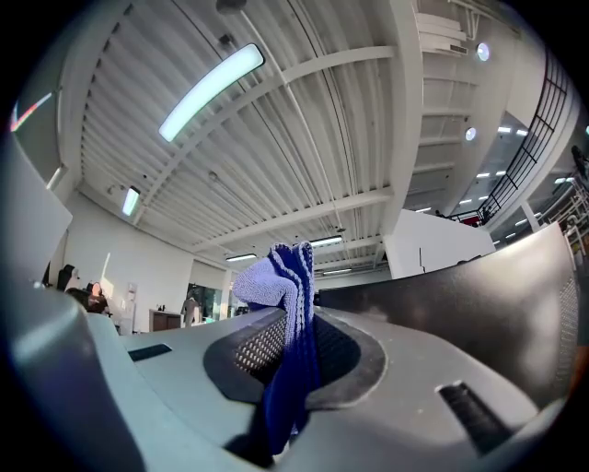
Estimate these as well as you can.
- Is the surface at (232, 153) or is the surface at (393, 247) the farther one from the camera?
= surface at (393, 247)
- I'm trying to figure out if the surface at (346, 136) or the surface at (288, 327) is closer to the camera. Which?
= surface at (288, 327)
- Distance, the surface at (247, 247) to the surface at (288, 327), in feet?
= 14.3
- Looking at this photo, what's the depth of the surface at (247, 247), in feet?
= 13.6
